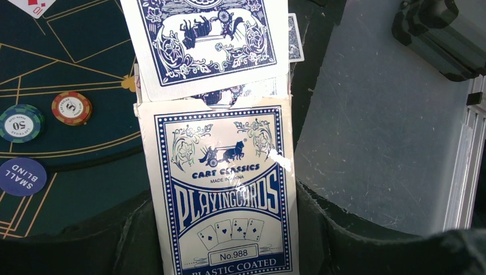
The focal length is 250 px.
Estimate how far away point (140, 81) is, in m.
0.094
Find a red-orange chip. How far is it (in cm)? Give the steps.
Location: (71, 108)
Endpoints: (63, 122), (80, 94)
Size in pixels = √((80 − 63)² + (122 − 94)²) = 33 px
True size ≈ 4.0 cm
Depth = focal length × true size / size in pixels = 250 × 4.0 / 33 = 30.3 cm
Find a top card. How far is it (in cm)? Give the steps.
Location: (210, 43)
Endpoints: (135, 50), (287, 50)
Size in pixels = 287 − 135 = 152 px
True size ≈ 6.4 cm
Depth = focal length × true size / size in pixels = 250 × 6.4 / 152 = 10.5 cm
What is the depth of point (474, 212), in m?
0.549
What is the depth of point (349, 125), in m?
0.458
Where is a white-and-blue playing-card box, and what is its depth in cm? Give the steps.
Location: (220, 151)
Endpoints: (152, 192), (295, 183)
Size in pixels = √((295 − 152)² + (192 − 183)²) = 143 px
True size ≈ 6.2 cm
Depth = focal length × true size / size in pixels = 250 × 6.2 / 143 = 10.8 cm
